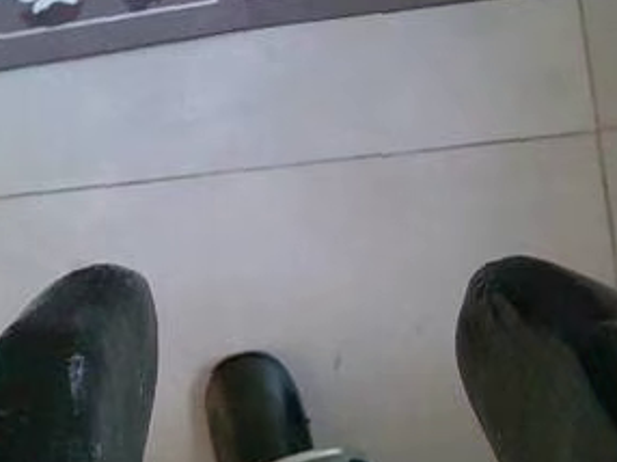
The depth of the point at column 469, row 100 is 67cm.
The estimated distance from the point at column 469, row 100 to the point at column 404, row 322 is 17cm.
Along the camera's viewing axis, the point at column 443, row 223 is 67cm out.
